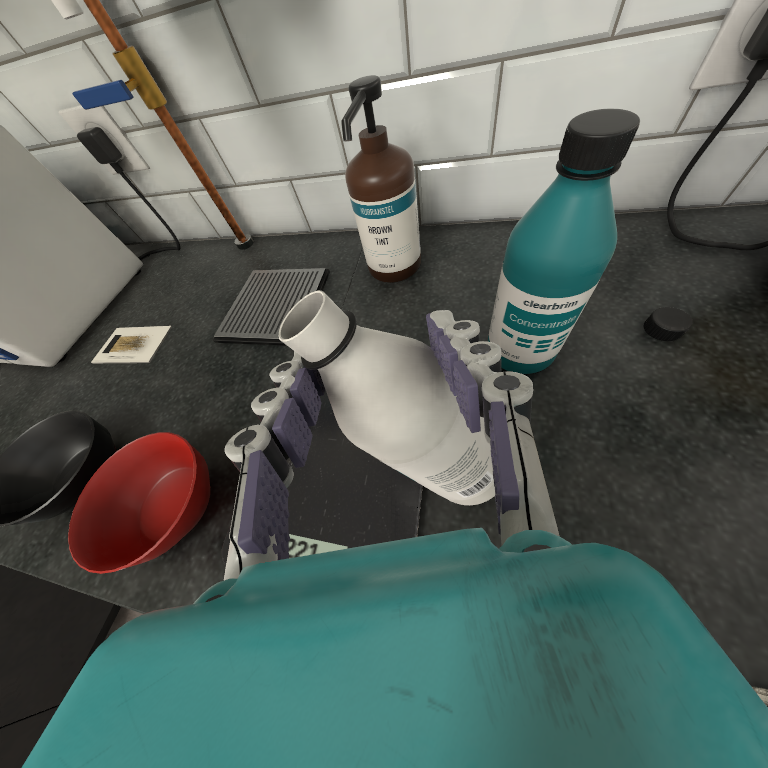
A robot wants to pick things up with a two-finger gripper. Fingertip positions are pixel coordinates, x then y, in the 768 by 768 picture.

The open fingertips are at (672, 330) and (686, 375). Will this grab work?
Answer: No

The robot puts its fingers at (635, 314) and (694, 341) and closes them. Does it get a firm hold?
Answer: Yes

